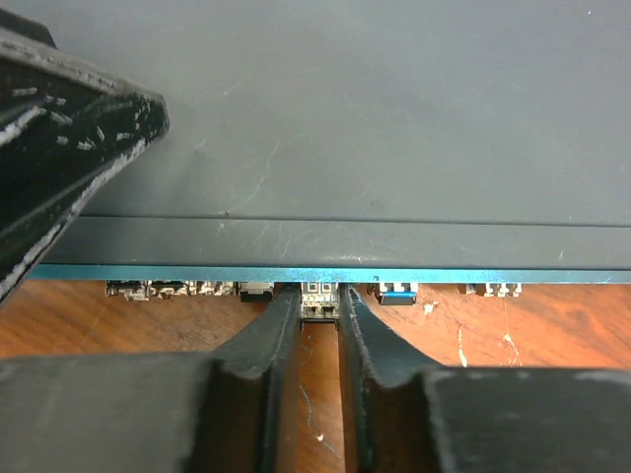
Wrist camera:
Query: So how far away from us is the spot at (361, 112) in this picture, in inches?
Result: 5.3 inches
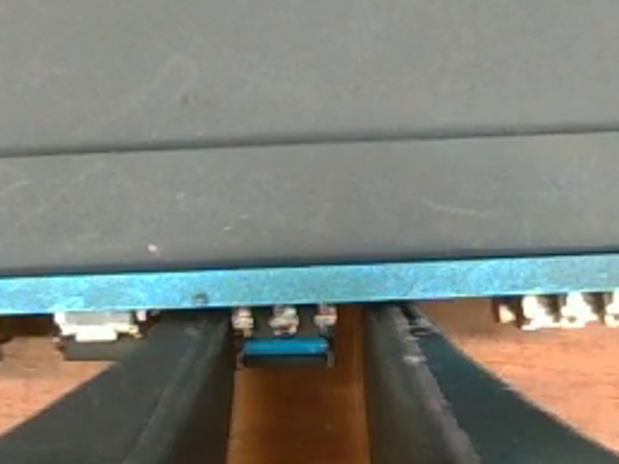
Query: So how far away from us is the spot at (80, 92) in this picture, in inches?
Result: 4.8 inches
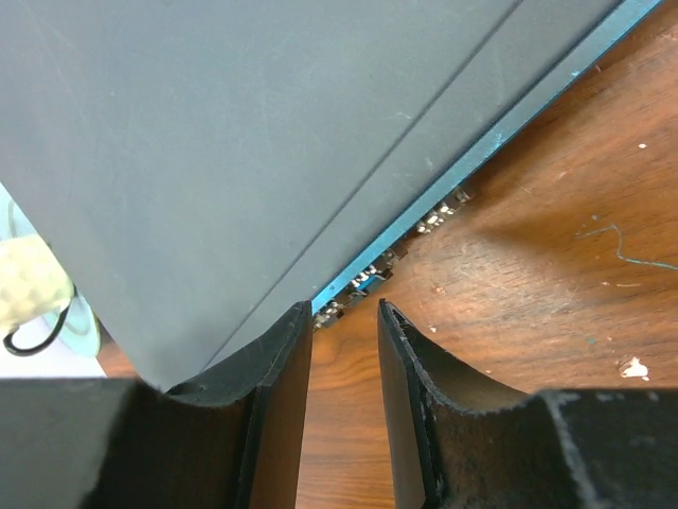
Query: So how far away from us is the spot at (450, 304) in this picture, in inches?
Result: 7.3 inches
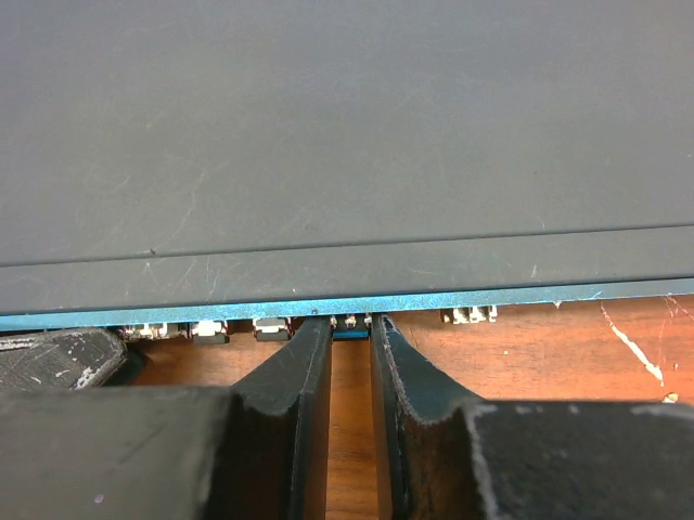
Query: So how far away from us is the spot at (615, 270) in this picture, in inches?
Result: 5.0 inches
